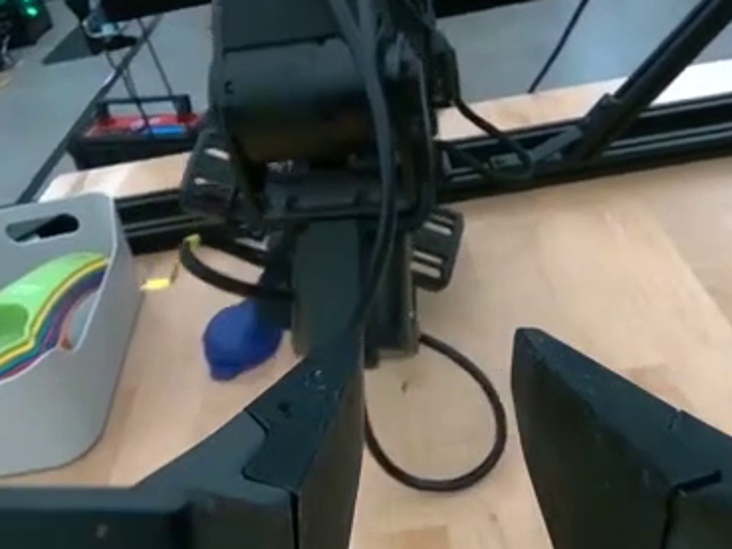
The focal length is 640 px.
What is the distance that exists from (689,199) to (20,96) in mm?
3929

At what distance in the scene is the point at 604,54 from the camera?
2.637 metres

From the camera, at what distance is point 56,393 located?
35.9 centimetres

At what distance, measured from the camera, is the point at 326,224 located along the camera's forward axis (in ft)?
0.901

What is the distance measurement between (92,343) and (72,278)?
0.056 meters

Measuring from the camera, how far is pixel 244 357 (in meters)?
0.420

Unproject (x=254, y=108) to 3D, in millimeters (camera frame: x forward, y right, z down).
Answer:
(235, -41, -61)

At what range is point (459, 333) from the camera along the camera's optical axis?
415mm

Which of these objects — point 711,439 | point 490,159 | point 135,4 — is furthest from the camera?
point 135,4

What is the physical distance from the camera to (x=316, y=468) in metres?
0.071

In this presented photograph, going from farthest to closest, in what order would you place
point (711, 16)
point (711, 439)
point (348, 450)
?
point (711, 16) → point (348, 450) → point (711, 439)

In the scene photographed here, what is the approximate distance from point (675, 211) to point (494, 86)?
2195mm

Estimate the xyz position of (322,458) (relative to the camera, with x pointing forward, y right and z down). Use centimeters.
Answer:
(7.3, -0.5, 2.1)

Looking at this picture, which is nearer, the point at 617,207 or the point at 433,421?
the point at 433,421

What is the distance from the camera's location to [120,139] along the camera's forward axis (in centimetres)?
181.8

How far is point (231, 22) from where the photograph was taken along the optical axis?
0.235 meters

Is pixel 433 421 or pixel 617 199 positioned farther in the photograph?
pixel 617 199

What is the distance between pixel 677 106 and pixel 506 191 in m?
0.175

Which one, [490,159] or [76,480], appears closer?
[76,480]

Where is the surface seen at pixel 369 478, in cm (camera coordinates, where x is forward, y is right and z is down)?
(34.5, 0.2, 10.8)

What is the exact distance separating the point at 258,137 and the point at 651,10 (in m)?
3.216

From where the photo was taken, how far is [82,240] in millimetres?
507

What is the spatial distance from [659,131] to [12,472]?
1.748 ft
